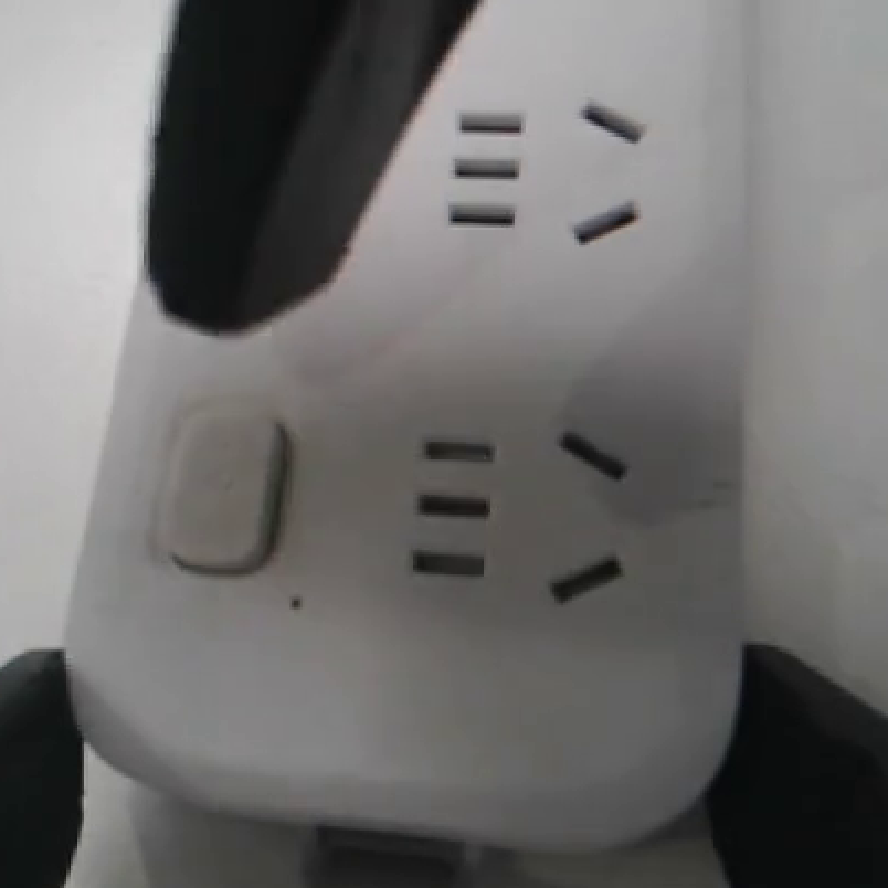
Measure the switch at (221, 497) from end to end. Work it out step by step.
Physical size ≈ 1.9 cm
Opposite edges: (207, 573), (240, 407)
Size in the image = √((240 − 207)² + (573 − 407)²) = 169 px
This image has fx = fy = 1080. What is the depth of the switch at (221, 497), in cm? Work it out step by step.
Depth = focal length × physical size ÷ size in the image = 1080 × 1.9 ÷ 169 = 12.1 cm
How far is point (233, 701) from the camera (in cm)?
11.0
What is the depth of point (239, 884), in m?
0.13
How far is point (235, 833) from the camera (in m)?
0.13
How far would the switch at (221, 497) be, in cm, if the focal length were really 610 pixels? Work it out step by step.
Depth = focal length × physical size ÷ size in the image = 610 × 1.9 ÷ 169 = 6.9 cm
